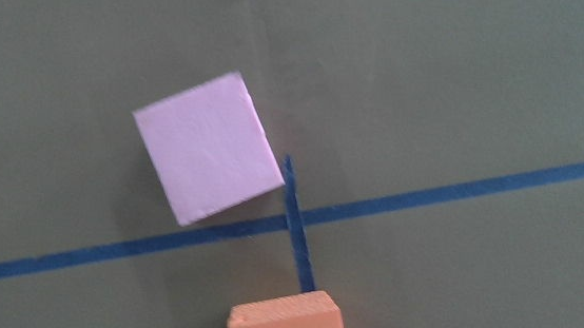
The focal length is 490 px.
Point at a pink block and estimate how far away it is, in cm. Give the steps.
Pixel: (203, 135)
Opposite edges: (185, 91), (231, 204)
Apparent size = sqrt((231 - 185)**2 + (204 - 91)**2) = 122 px
Real size ~ 6.6 cm
Distance = focal length * real size / apparent size = 490 * 6.6 / 122 = 26.5 cm
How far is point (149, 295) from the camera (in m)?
0.31
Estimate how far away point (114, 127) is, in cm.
31.7
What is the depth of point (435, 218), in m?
0.31
